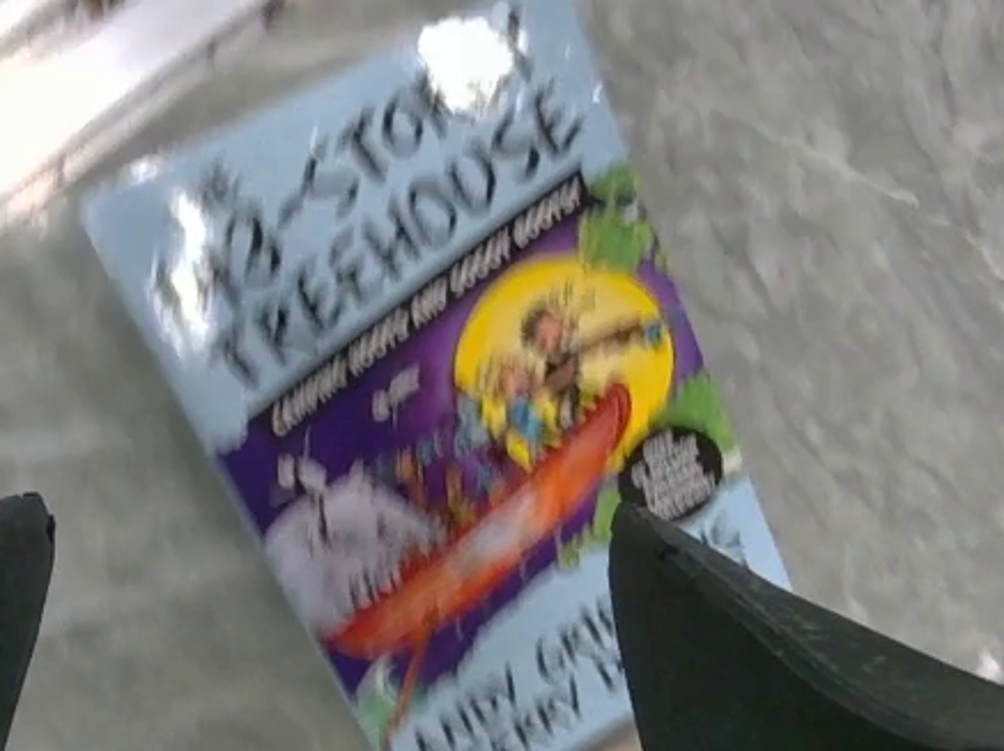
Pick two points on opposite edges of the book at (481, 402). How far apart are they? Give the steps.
Actual size ≈ 12.9 cm
Edges: (248, 519), (682, 303)
Size in the image = √((682 − 248)² + (519 − 303)²) = 485 px
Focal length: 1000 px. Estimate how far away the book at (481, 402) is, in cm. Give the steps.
Depth = focal length × actual size ÷ size in the image = 1000 × 12.9 ÷ 485 = 26.6 cm
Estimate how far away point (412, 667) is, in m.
0.271
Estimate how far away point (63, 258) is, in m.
0.249
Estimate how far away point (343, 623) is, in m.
0.263
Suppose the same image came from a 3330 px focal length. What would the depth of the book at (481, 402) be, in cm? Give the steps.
Depth = focal length × actual size ÷ size in the image = 3330 × 12.9 ÷ 485 = 88.6 cm
